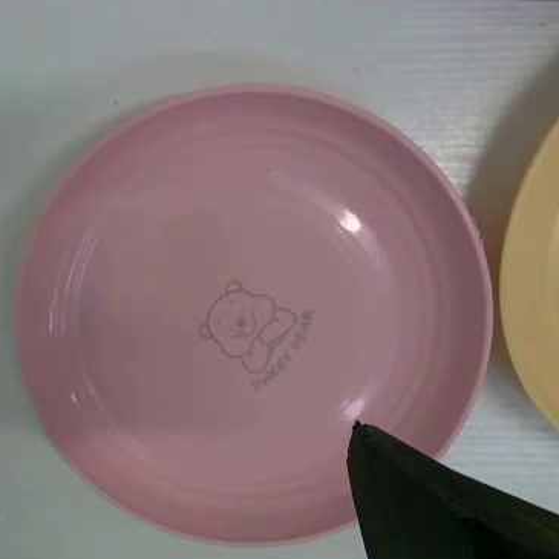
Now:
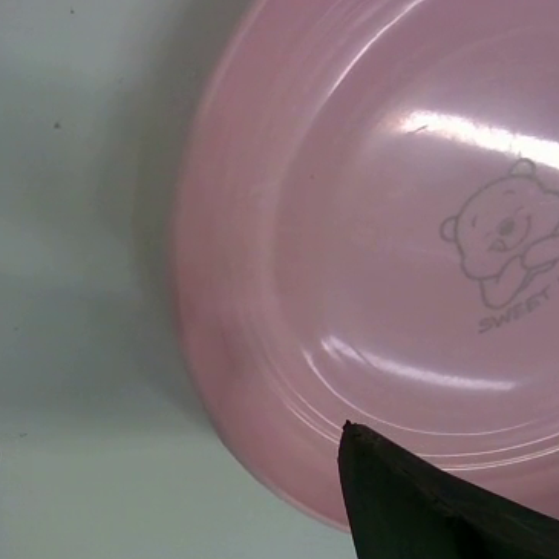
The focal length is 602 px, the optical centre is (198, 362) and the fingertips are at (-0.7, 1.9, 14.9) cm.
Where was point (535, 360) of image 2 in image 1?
[301, 402]
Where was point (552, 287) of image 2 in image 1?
[289, 351]
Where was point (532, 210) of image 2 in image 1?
[252, 309]
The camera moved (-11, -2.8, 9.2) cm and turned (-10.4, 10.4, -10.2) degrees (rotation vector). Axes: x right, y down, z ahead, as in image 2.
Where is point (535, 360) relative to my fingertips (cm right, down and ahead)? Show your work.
In image 1: (301, 402)
Lens distortion: small
Without the rotation = (301, 402) rotated by (10.4, -10.4, 10.2) degrees = (192, 301)
Parallax in x = 192 - 535 = -343 px
Pixels from centre = 192 - 198 = -6 px
Depth = (focal length × move right - pixels from centre × move ahead) / parallax = (602 × (-11) - (-6) × 9.2) / (-343) = (-6622 - (-55.2)) / (-343) = -6566.8 / (-343) = 19.1 cm
Right of the camera = (x - centre x) × depth / focal length = (535 - 198) × 19.1 / 602 = 10.7 cm
Down from the camera = (y - centre y) × depth / focal length = (360 - 362) × 19.1 / 602 = -0.1 cm
From the fingertips = (right, down, depth) - fingertips = (10.7, -0.1, 19.1) - (-0.7, 1.9, 14.9) = (11.4, -2.0, 4.2) cm
If I closed now, would that point be between the fingertips? no
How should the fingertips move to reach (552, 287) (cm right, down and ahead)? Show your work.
In image 1: (289, 351)
Lens distortion: small
Without the rotation = (289, 351) rotated by (10.4, -10.4, 10.2) degrees = (190, 248)
Parallax in x = 190 - 552 = -362 px
Pixels from centre = 190 - 198 = -8 px
Depth = (focal length × move right - pixels from centre × move ahead) / parallax = (602 × (-11) - (-8) × 9.2) / (-362) = (-6622 - (-73.6)) / (-362) = -6548.4 / (-362) = 18.1 cm
Right of the camera = (x - centre x) × depth / focal length = (552 - 198) × 18.1 / 602 = 10.6 cm
Down from the camera = (y - centre y) × depth / focal length = (287 - 362) × 18.1 / 602 = -2.3 cm
From the fingertips = (right, down, depth) - fingertips = (10.6, -2.3, 18.1) - (-0.7, 1.9, 14.9) = (11.3, -4.2, 3.2) cm
If I closed now, would that point be between the fingertips? no
